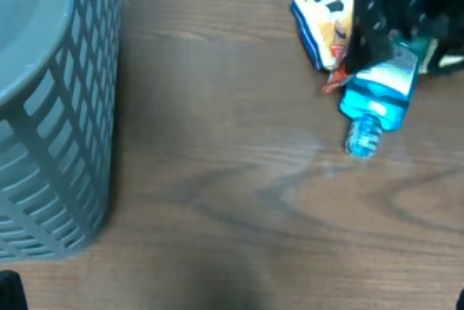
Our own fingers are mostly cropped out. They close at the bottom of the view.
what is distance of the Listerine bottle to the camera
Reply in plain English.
The Listerine bottle has a depth from the camera of 47.4 cm.

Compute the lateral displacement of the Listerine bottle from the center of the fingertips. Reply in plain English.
To be in line with the Listerine bottle, the fingertips should slide 14.5 cm to the right.

